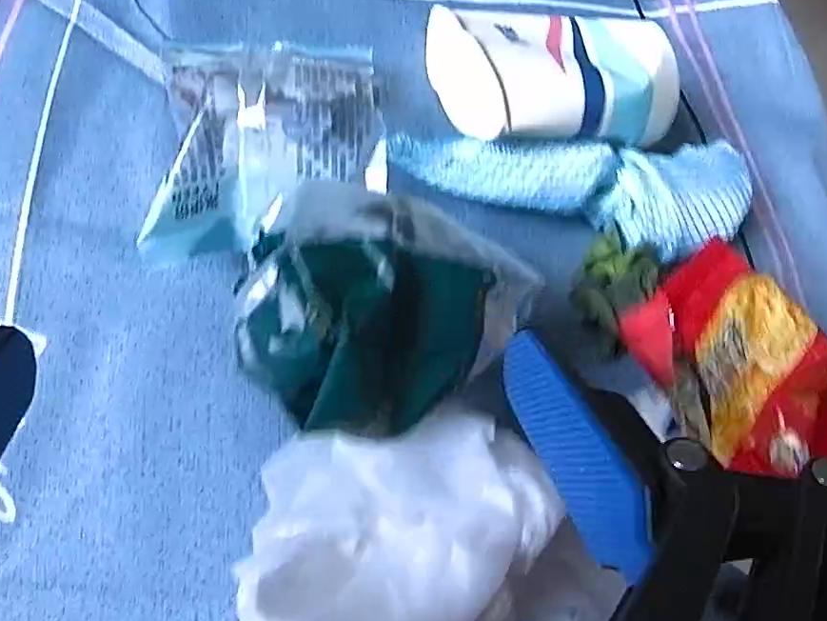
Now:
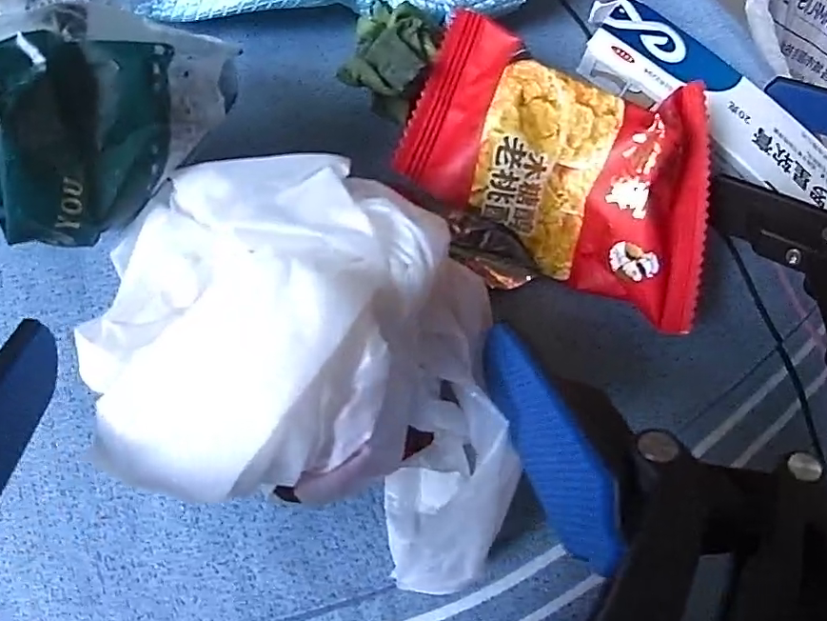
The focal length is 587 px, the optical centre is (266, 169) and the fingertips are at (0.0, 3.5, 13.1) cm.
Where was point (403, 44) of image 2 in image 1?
[639, 290]
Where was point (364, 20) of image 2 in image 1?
[601, 239]
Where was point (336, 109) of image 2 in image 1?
[555, 317]
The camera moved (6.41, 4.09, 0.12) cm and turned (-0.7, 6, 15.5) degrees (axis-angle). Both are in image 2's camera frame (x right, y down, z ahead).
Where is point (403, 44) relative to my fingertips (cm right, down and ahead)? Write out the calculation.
In image 1: (639, 290)
Lens distortion: too large to triangulate
Depth ≈ 15.6 cm
Right of the camera = (x − centre x) × depth ÷ focal length = (403 − 266) × 15.6 ÷ 587 = 3.6 cm
Down from the camera = (y − centre y) × depth ÷ focal length = (44 − 169) × 15.6 ÷ 587 = -3.3 cm
From the fingertips = (right, down, depth) − fingertips = (3.6, -3.3, 15.6) − (0.0, 3.5, 13.1) = (3.6, -6.8, 2.5) cm
Would closing now pinch that exact spot? no
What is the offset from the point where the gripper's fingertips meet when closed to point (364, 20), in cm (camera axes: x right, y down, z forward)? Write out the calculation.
In image 1: (601, 239)
Lens distortion: too large to triangulate
Depth ≈ 17.9 cm
Right of the camera ≈ 3.1 cm
Down from the camera ≈ -4.7 cm
From the fingertips = (right, down, depth) − fingertips = (3.1, -4.7, 17.9) − (0.0, 3.5, 13.1) = (3.1, -8.2, 4.8) cm
Would closing now pinch that exact spot? no
